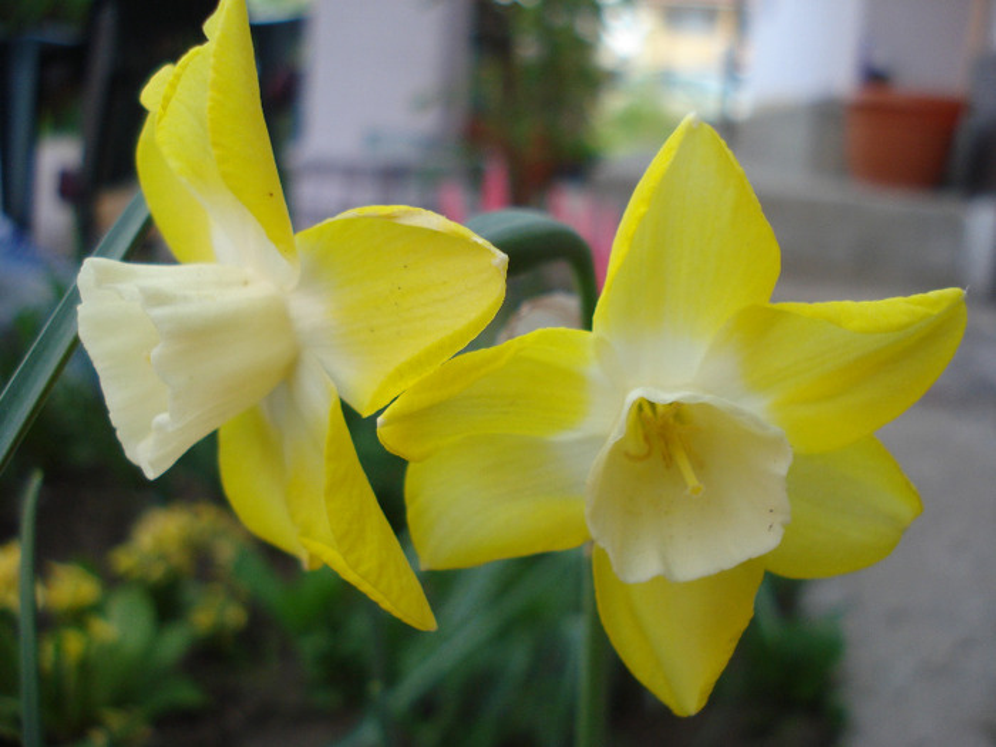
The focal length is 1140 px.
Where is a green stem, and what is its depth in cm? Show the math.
Pixel: (591, 668)
Opposite edges: (589, 552), (592, 746)
Apparent span = √((592 - 589)² + (746 - 552)²) = 194 px
Real span ≈ 2.6 cm
Distance = focal length · real span / apparent span = 1140 · 2.6 / 194 = 15.3 cm
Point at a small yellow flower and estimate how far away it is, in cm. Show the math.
Pixel: (679, 426)
Opposite edges: (419, 554), (961, 293)
Apparent span = √((961 - 419)² + (554 - 293)²) = 602 px
Real span ≈ 6.8 cm
Distance = focal length · real span / apparent span = 1140 · 6.8 / 602 = 12.9 cm
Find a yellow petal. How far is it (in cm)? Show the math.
Pixel: (207, 172)
Opposite edges: (170, 70), (281, 283)
Apparent span = √((281 - 170)² + (283 - 70)²) = 240 px
Real span ≈ 2.8 cm
Distance = focal length · real span / apparent span = 1140 · 2.8 / 240 = 13.3 cm
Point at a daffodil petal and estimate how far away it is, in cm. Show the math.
Pixel: (316, 493)
Opposite edges: (256, 410), (424, 629)
Apparent span = √((424 - 256)² + (629 - 410)²) = 276 px
Real span ≈ 3.2 cm
Distance = focal length · real span / apparent span = 1140 · 3.2 / 276 = 13.2 cm
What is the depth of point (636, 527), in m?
0.130
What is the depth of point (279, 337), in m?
0.135
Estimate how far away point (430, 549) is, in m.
0.128
